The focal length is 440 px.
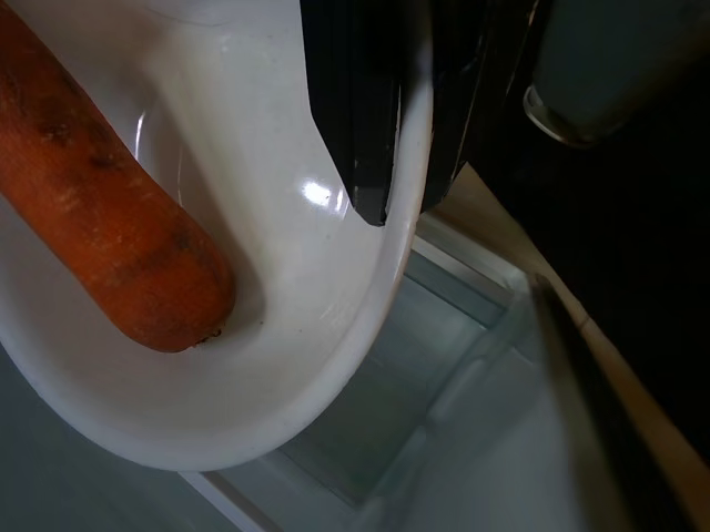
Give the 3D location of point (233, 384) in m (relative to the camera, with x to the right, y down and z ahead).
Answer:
(-0.034, 0.031, 0.124)

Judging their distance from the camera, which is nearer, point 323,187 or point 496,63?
point 496,63

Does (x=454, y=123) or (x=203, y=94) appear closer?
(x=454, y=123)

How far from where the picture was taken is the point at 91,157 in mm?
119

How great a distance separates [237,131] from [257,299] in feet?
0.179

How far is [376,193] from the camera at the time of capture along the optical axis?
8.0cm

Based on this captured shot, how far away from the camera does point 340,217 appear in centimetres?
12.1

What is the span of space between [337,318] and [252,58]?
3.33 inches

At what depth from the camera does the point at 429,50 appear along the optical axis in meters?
0.062

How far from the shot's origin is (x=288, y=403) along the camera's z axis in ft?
0.313

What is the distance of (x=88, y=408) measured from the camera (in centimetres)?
11.5

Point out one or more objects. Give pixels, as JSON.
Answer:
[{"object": "white bowl", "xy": [279, 367]}]

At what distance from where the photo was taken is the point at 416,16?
2.39 inches

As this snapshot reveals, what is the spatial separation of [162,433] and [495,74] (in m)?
0.109

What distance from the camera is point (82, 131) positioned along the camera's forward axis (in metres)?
0.120

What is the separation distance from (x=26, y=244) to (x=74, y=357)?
0.040 meters

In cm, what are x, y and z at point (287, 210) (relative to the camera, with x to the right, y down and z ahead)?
(-2.0, -2.0, 13.4)

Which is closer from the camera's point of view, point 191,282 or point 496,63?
point 496,63
